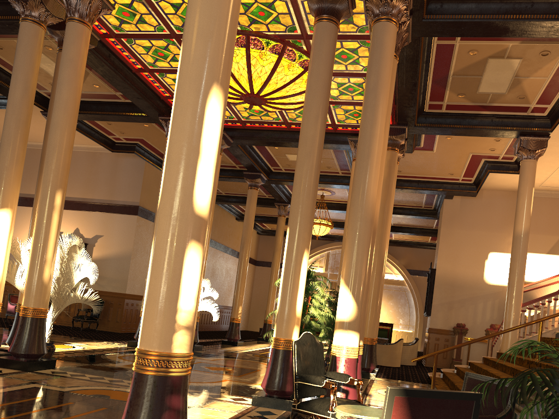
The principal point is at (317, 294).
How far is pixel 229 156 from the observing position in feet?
51.6

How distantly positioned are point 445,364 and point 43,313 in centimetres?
1270

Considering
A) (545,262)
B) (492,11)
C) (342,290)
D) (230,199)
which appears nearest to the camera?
(342,290)

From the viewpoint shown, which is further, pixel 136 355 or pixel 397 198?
pixel 397 198

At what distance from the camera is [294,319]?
6386 millimetres

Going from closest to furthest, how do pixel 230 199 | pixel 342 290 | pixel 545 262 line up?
pixel 342 290
pixel 545 262
pixel 230 199

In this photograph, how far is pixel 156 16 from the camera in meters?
8.33

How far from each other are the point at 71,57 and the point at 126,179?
9456 millimetres

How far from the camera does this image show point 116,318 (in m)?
16.0

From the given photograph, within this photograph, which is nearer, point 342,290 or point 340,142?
point 342,290

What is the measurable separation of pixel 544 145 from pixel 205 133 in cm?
989

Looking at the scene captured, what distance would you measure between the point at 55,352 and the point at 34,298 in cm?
264

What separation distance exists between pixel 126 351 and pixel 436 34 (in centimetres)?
886

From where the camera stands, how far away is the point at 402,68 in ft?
28.2

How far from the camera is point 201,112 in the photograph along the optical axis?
3.07 meters

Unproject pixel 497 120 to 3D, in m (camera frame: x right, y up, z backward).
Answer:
(4.00, 3.90, -10.65)

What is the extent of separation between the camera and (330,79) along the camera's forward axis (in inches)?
261

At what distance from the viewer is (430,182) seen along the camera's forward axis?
15.8 meters

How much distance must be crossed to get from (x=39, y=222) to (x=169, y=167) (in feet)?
17.0

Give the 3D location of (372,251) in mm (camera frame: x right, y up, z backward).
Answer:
(830, 637, -7151)

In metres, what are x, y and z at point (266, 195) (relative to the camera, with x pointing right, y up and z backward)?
(-2.23, 4.20, -20.26)

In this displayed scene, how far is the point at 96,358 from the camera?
9.12 meters

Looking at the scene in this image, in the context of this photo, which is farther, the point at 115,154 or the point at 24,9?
the point at 115,154
